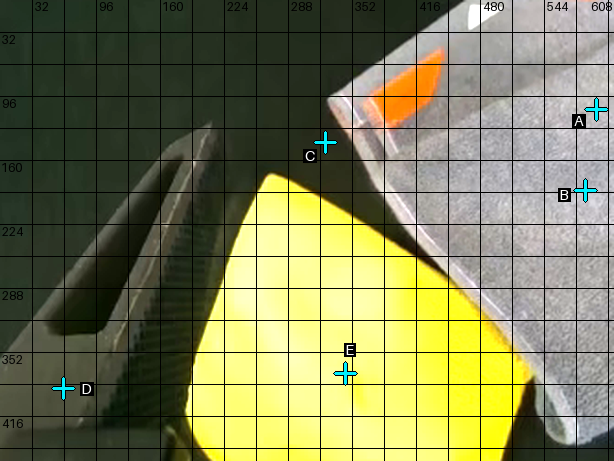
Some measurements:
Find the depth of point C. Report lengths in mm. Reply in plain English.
That's 294 mm.
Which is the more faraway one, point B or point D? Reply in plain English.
Point B.
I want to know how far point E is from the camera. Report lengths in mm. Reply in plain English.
236 mm from the camera.
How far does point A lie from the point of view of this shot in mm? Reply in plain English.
About 275 mm from the camera.
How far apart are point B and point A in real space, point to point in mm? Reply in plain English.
About 42 mm apart.
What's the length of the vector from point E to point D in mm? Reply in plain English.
Roughly 169 mm.
